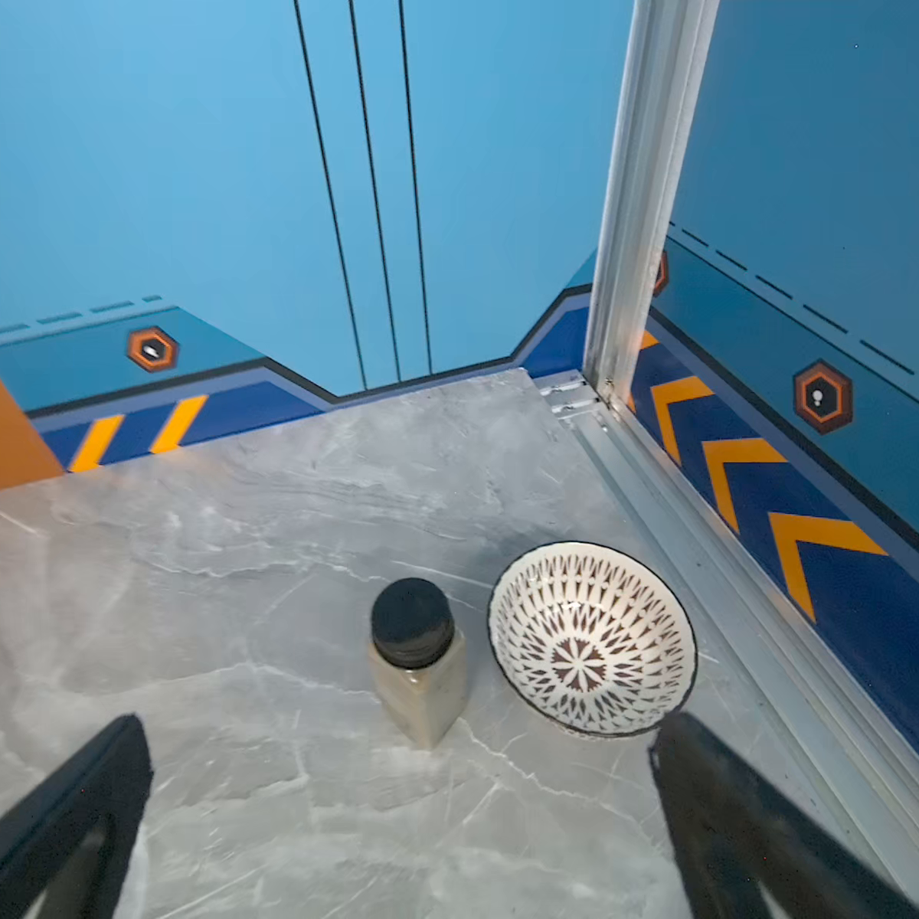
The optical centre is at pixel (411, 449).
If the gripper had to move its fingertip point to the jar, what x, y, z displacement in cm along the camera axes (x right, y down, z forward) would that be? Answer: (1.0, 4.9, 16.2)
